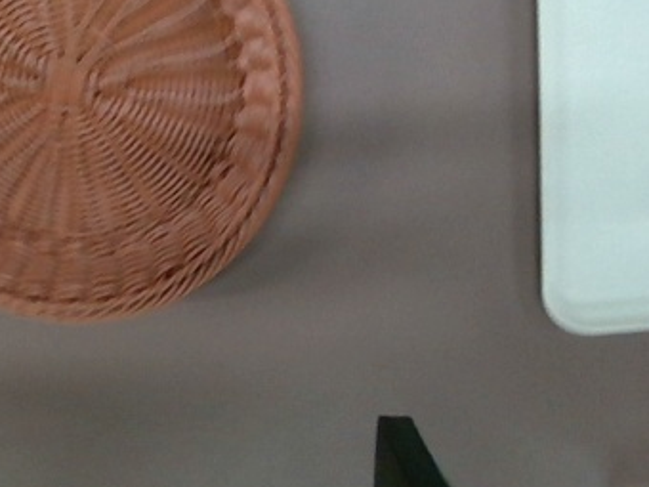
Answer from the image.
(1) Checking: how far is point (71, 480) from my camera right now? No need to be exact.
Solution: 0.57 meters
(2) I need to know if point (436, 201) is closer than 0.88 meters to the camera. Answer yes or no.
Solution: Yes
(3) Calculate the distance from point (119, 121) to point (497, 165). No need to be exact.
Solution: 0.25 meters
(4) I'd like to know the distance between point (392, 430) and point (71, 480). No need to be exact.
Solution: 0.50 meters
(5) For point (119, 121) and point (392, 430), whose distance to the camera is larger?
Solution: Point (119, 121)
(6) Let me check the distance from point (436, 201) to point (443, 275). No need to be exact.
Solution: 0.05 meters
(7) Report the depth value at point (443, 275). No need to be exact.
Solution: 0.52 meters
